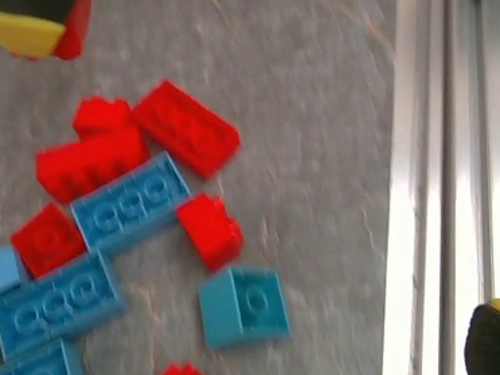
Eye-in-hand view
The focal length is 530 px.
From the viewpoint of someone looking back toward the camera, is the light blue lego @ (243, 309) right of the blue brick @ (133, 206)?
No.
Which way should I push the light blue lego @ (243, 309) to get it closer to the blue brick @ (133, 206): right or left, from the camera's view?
Left.
